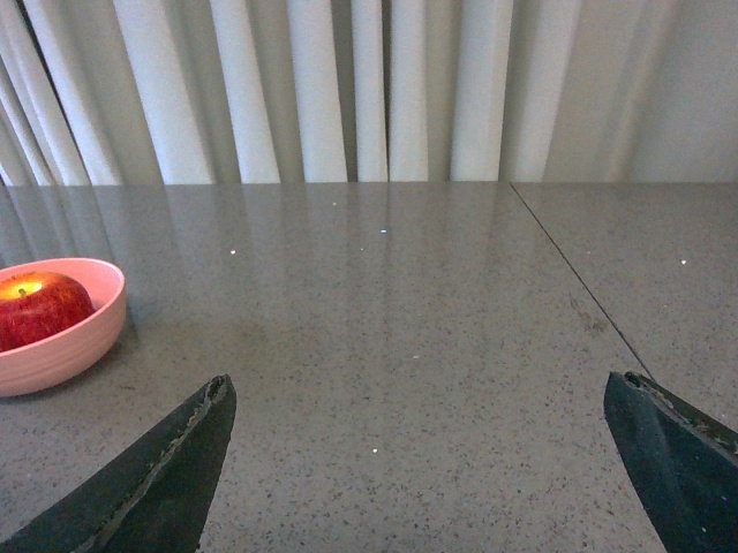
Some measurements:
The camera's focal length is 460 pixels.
[request] Could you estimate how far the bowl seen at 65,340 is from the camera? Measure in inches.
[reply] 11.0 inches
[request] Could you estimate how far the apple seen at 40,307 is from the camera? Measure in inches.
[reply] 11.8 inches
[request] gripper to the apple seen at 40,307: go left or go right?
[reply] left
[request] Is the target, the bowl seen at 65,340, left or right of where the fingers are?
[reply] left
